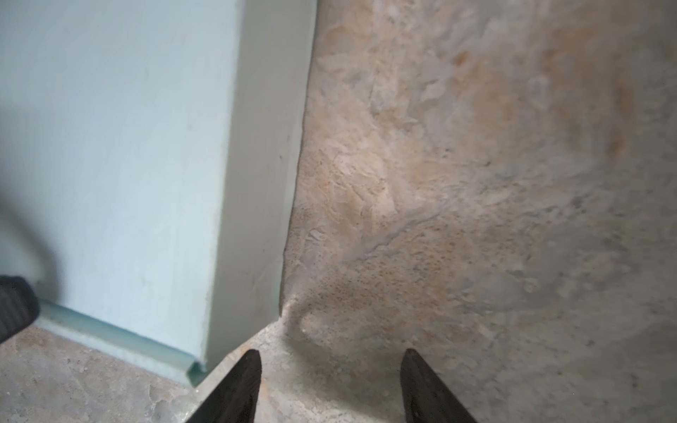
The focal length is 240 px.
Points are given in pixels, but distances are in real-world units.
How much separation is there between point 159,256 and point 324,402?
9.0 centimetres

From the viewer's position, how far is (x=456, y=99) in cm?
8.6

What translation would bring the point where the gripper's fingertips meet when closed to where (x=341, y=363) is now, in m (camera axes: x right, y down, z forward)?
(0.008, 0.005, 0.010)

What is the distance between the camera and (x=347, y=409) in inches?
4.13

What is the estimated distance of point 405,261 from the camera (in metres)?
0.094

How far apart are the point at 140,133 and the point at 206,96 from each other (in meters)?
0.025

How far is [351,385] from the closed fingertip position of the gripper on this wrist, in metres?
0.021

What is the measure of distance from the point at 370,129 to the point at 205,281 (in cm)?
7.7

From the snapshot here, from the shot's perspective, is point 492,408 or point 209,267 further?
point 492,408

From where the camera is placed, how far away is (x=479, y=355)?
90 mm

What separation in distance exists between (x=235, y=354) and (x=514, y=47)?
6.41 inches

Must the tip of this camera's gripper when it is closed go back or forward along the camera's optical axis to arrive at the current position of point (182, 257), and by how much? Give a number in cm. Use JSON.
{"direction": "back", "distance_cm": 2.4}

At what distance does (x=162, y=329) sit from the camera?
0.073 meters

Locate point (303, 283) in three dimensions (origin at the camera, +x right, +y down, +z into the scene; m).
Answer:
(-0.010, 0.023, 0.105)

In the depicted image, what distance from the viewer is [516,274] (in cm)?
8.6

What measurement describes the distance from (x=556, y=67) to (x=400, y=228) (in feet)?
0.229

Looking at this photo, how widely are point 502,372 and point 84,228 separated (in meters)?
0.156

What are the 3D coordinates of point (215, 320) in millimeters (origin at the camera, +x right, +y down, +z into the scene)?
(-34, 26, 73)

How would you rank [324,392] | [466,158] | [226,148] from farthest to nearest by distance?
1. [324,392]
2. [466,158]
3. [226,148]

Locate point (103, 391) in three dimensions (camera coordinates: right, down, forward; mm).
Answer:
(-135, 92, 143)

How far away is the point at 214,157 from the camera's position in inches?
2.61

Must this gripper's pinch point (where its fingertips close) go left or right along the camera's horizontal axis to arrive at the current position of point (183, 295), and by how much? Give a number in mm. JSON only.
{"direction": "left", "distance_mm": 41}

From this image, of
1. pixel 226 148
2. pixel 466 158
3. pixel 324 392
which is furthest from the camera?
pixel 324 392

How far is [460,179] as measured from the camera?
0.287ft

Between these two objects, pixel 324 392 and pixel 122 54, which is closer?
pixel 122 54

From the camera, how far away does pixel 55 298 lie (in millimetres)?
85

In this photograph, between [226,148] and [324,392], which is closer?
[226,148]
